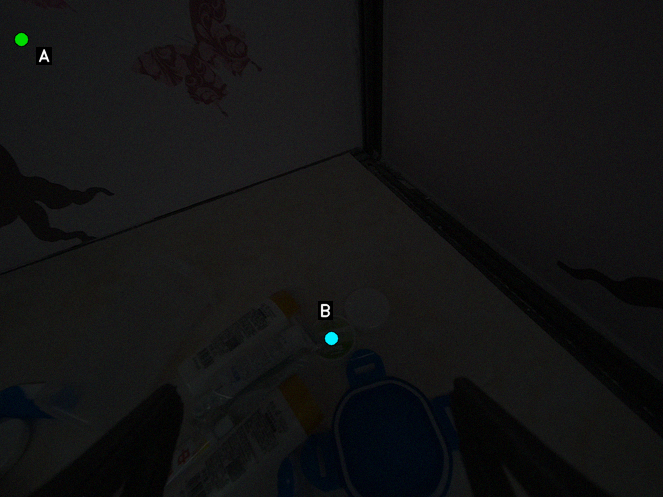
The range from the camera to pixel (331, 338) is 272mm.
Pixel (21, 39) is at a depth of 327mm.
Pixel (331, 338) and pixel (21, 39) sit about 523mm from each other.
